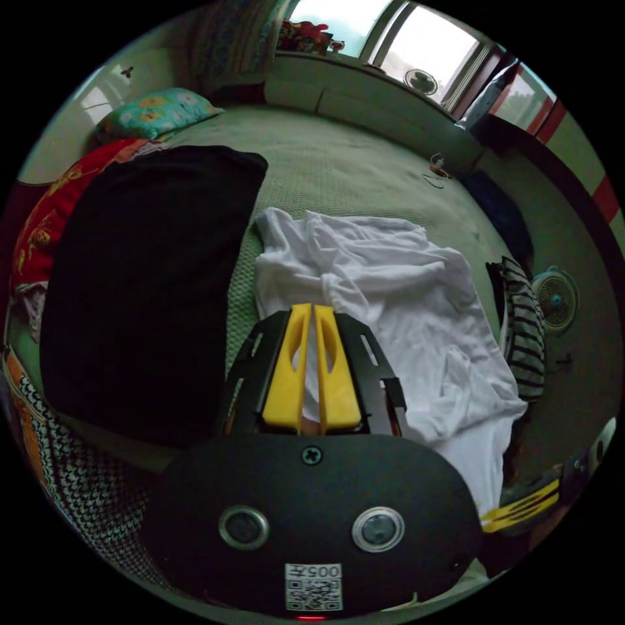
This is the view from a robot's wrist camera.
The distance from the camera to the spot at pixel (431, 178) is 661mm.
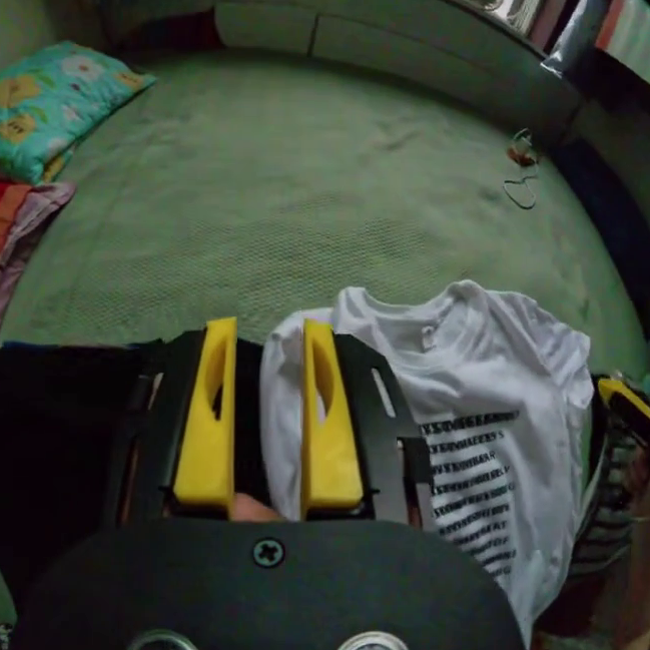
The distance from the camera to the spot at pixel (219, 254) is 362mm.
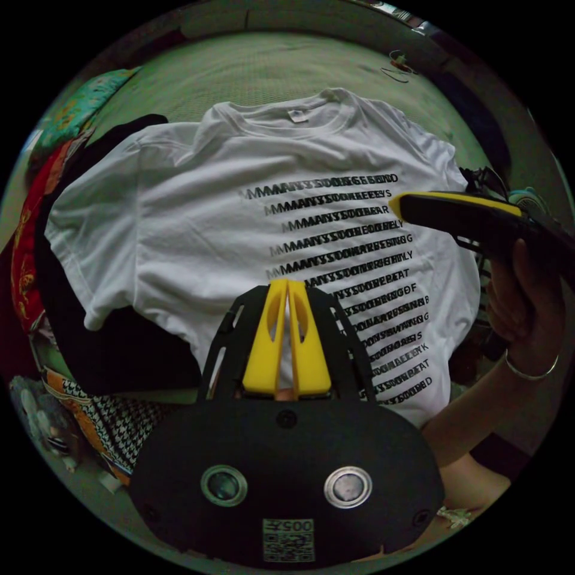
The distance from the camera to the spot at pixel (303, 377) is 65mm.
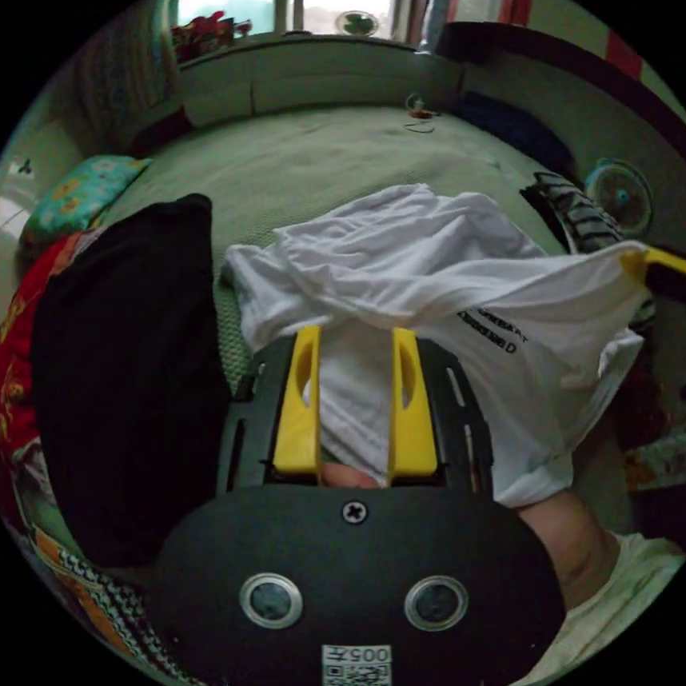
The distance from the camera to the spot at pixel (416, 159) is 425mm.
